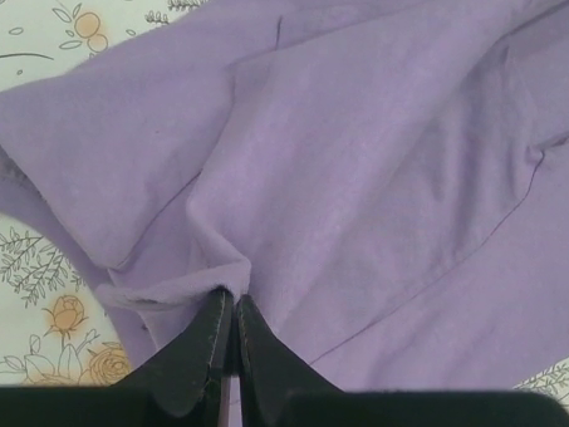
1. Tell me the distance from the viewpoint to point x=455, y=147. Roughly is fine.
The camera depth at point x=455, y=147 is 26 centimetres.
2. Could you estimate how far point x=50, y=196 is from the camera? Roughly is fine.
Seen from the camera, point x=50, y=196 lies at a depth of 23 centimetres.
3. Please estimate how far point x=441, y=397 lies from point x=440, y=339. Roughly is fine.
Between point x=441, y=397 and point x=440, y=339, the distance is 24 centimetres.
